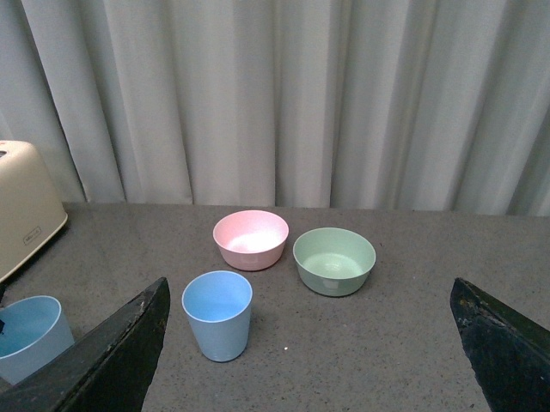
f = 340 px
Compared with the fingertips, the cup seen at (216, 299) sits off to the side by 8cm to the left.
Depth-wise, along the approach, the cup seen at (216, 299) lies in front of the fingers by 23cm.
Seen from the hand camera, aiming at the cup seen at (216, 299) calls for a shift down.
